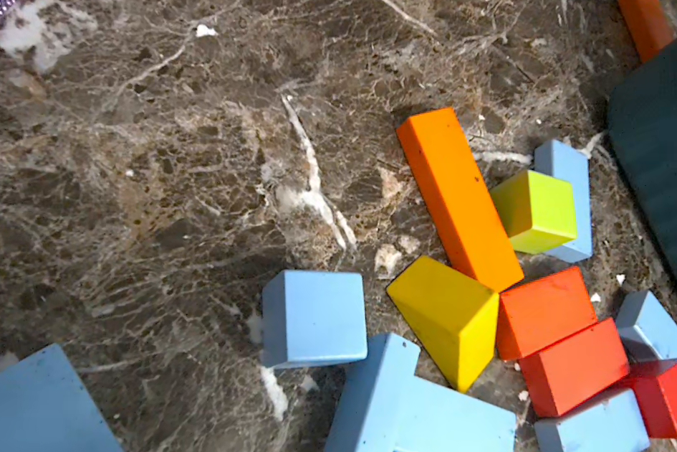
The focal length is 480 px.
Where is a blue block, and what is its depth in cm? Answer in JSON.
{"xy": [33, 424], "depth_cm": 13.5}
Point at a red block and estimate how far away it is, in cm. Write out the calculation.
Position in the image: (577, 367)
Edge pixels: (562, 340), (589, 398)
Span in the image = √((589 − 562)² + (398 − 340)²) = 64 px
Actual span ≈ 3.0 cm
Distance from the camera = focal length × actual span ÷ span in the image = 480 × 3.0 ÷ 64 = 22.5 cm
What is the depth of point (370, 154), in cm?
22.9
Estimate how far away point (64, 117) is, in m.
0.172
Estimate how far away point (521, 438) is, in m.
0.229
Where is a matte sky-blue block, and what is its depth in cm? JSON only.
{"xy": [587, 442], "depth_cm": 22.7}
